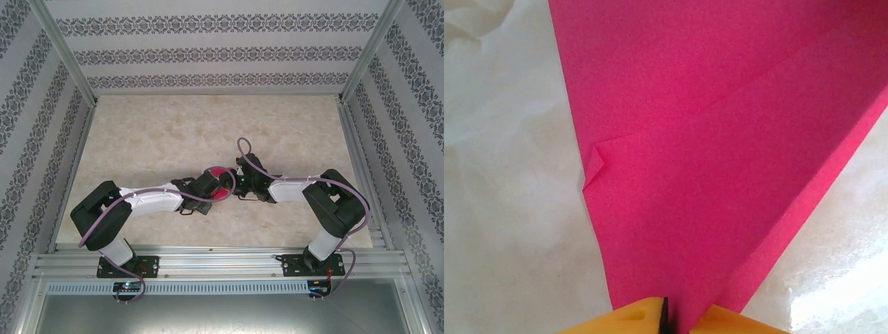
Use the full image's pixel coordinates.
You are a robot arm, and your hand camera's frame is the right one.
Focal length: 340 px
**Operator here: in the gripper camera, should I jog up or down to aim at the paper at x=729, y=111?**
Up

**How much further along its pointing direction must the tool tip go to reach the level of the paper at x=729, y=111?**
23 millimeters

**Relative to my gripper, is the paper at x=729, y=111 on the left or the right?**
Right

